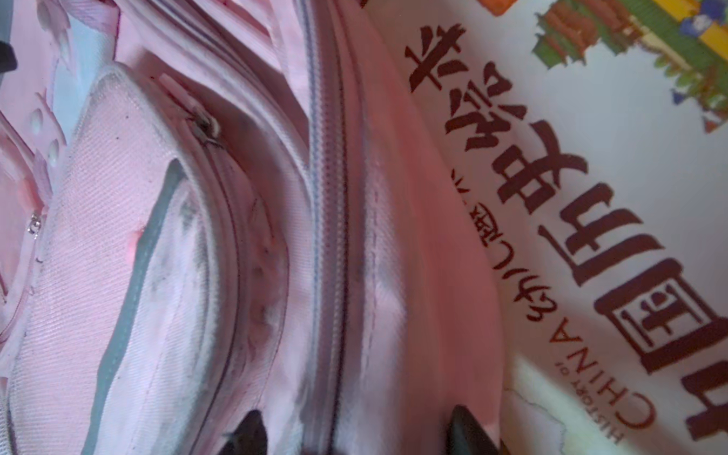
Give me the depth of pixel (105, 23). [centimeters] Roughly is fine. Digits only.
15
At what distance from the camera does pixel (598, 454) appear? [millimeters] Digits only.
106
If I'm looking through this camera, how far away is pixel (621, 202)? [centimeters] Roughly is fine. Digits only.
10
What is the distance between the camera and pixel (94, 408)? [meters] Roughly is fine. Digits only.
0.15
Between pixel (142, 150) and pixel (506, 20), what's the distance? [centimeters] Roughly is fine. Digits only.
13
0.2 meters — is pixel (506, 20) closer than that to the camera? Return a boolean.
True
